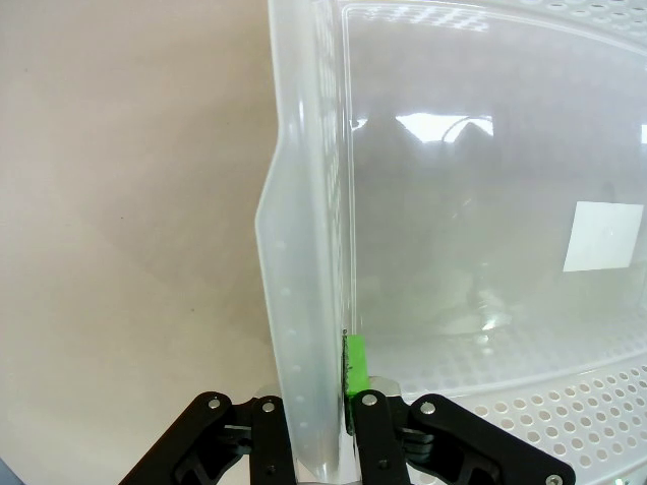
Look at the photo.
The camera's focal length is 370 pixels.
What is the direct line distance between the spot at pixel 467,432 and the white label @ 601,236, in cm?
17.0 centimetres
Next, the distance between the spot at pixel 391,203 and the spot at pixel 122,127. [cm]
12.8 centimetres
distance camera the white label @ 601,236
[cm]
17.7 centimetres
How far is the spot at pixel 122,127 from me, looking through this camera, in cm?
14.3 centimetres
